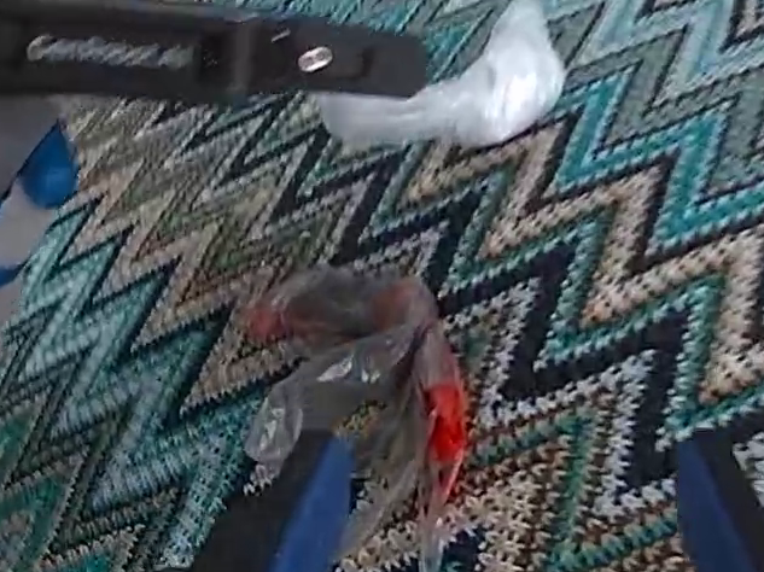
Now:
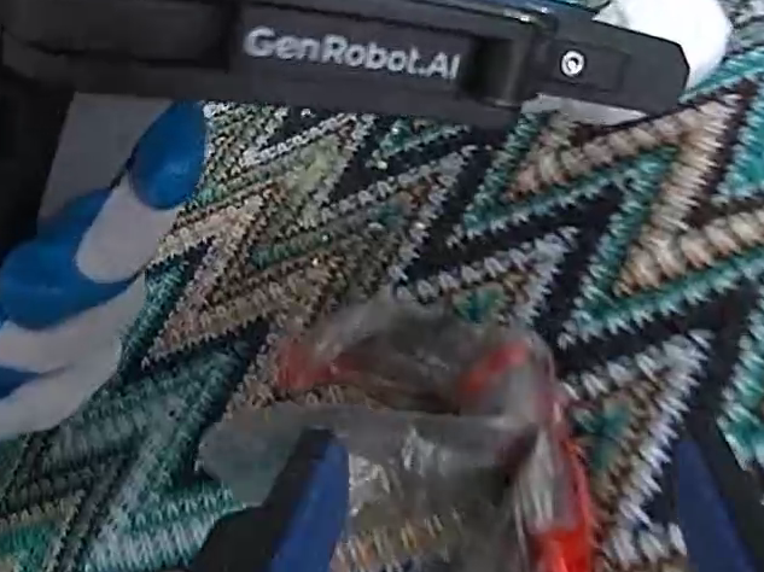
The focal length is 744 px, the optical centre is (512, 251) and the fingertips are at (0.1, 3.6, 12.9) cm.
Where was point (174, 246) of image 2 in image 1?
[149, 263]
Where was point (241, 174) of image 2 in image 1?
[200, 208]
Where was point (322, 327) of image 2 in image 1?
[273, 292]
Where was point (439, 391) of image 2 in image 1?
[361, 327]
